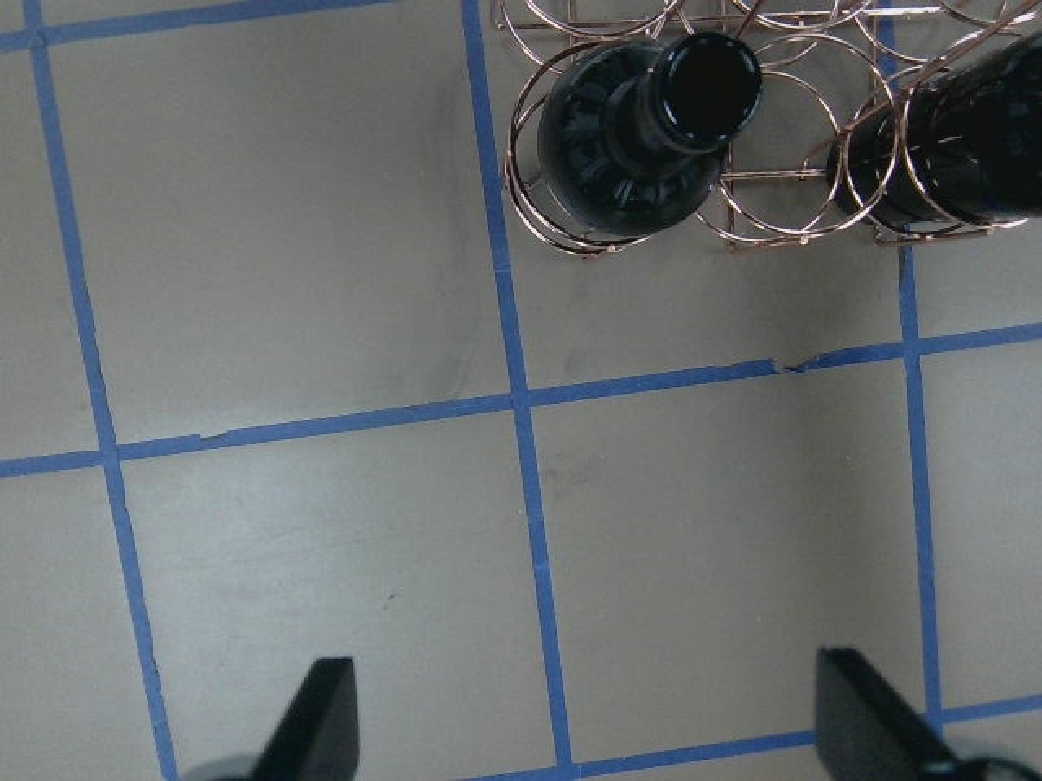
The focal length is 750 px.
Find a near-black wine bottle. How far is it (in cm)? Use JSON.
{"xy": [642, 117], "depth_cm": 20.9}
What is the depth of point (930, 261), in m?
0.448
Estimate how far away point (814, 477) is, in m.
0.460
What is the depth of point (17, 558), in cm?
44.8
